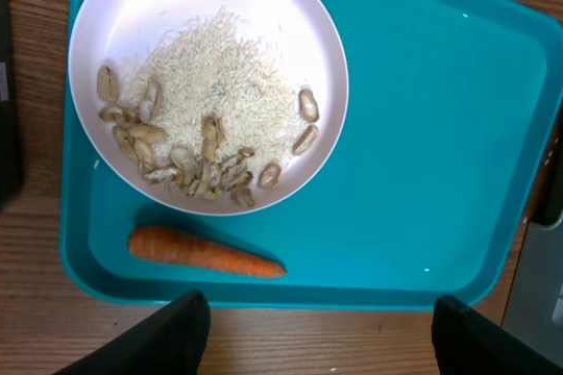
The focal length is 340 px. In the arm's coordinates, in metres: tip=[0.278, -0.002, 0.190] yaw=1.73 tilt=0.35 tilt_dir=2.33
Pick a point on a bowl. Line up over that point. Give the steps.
Bowl: pixel (120, 27)
Going straight down, the gripper lands at: (253, 171)
Offset right in the image: about -0.082 m
Offset up in the image: about 0.101 m
Image right, in the arm's axes = (cos(yaw), sin(yaw)) = (cos(1.73), sin(1.73)) = (-0.159, 0.987)
Image up, in the arm's axes = (-sin(yaw), cos(yaw)) = (-0.987, -0.159)
Move = offset right * image right + offset up * image up = -0.082 * (-0.159, 0.987) + 0.101 * (-0.987, -0.159) = (-0.087, -0.097) m
Goal = tip + move = (0.278, -0.002) + (-0.087, -0.097) = (0.191, -0.099) m
Distance to move = sqrt((-0.087)^2 + (-0.097)^2) = 0.130 m
Lined up to begin with (within 0.02 m)? 0.130 >= 0.02, so no
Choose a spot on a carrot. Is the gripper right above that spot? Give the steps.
Carrot: pixel (160, 244)
Going straight down, the gripper lands at: (253, 171)
Offset right in the image: about -0.071 m
Offset up in the image: about -0.047 m
Image right, in the arm's axes = (cos(yaw), sin(yaw)) = (cos(1.73), sin(1.73)) = (-0.159, 0.987)
Image up, in the arm's axes = (-sin(yaw), cos(yaw)) = (-0.987, -0.159)
Move = offset right * image right + offset up * image up = -0.071 * (-0.159, 0.987) + (-0.047) * (-0.987, -0.159) = (0.058, -0.063) m
Goal = tip + move = (0.278, -0.002) + (0.058, -0.063) = (0.336, -0.065) m
Distance to move = sqrt(0.058^2 + (-0.063)^2) = 0.086 m
Lined up (within 0.02 m)? 0.086 >= 0.02, so no
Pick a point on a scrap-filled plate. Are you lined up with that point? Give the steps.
Scrap-filled plate: pixel (229, 55)
Going straight down, the gripper lands at: (253, 171)
Offset right in the image: about -0.013 m
Offset up in the image: about 0.086 m
Image right, in the arm's axes = (cos(yaw), sin(yaw)) = (cos(1.73), sin(1.73)) = (-0.159, 0.987)
Image up, in the arm's axes = (-sin(yaw), cos(yaw)) = (-0.987, -0.159)
Move = offset right * image right + offset up * image up = -0.013 * (-0.159, 0.987) + 0.086 * (-0.987, -0.159) = (-0.083, -0.027) m
Goal = tip + move = (0.278, -0.002) + (-0.083, -0.027) = (0.195, -0.029) m
Distance to move = sqrt((-0.083)^2 + (-0.027)^2) = 0.087 m
Lined up (within 0.02 m)? 0.087 >= 0.02, so no
